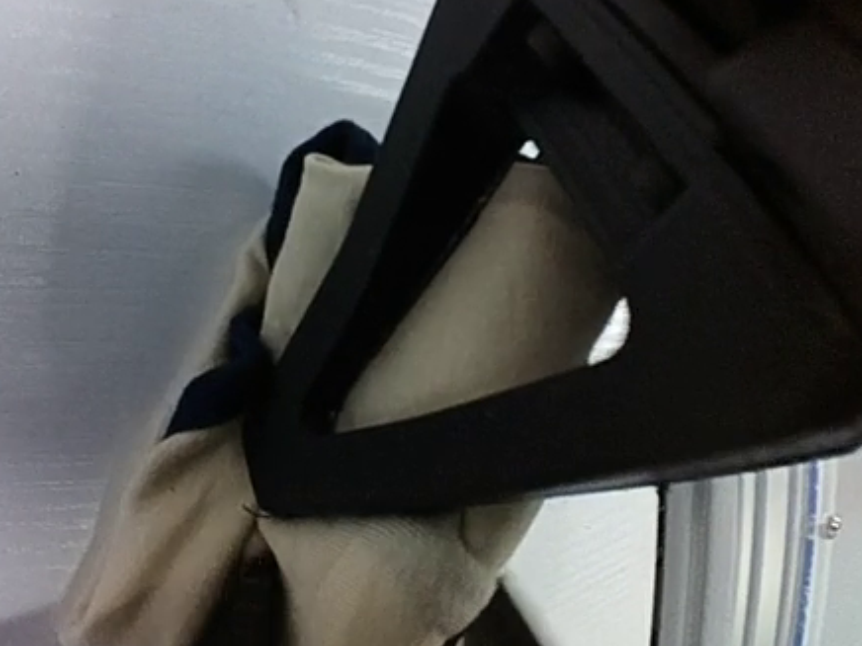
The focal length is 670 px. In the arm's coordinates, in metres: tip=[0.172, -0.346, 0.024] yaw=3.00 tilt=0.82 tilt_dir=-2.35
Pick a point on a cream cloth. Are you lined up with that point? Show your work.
Cream cloth: at (382, 593)
Spot straight below the gripper: (365, 588)
Error right in the picture ≈ -0.011 m, after correcting for the viewing angle (in raw pixels, the point is right of the landing spot)
Error up in the picture ≈ 0.008 m
Picture right, in the arm's axes = (cos(yaw), sin(yaw)) = (cos(3.00), sin(3.00)) = (-0.990, 0.141)
Picture up, in the arm's axes = (-sin(yaw), cos(yaw)) = (-0.141, -0.990)
Move = error right × picture right + error up × picture up = -0.011 × (-0.990, 0.141) + 0.008 × (-0.141, -0.990) = (0.010, -0.009) m
Goal = tip + move = (0.172, -0.346) + (0.010, -0.009) = (0.182, -0.355) m
Length of the move = √(0.010² + (-0.009)²) = 0.013 m
Lined up (within 0.02 m)? 0.013 < 0.02, so yes
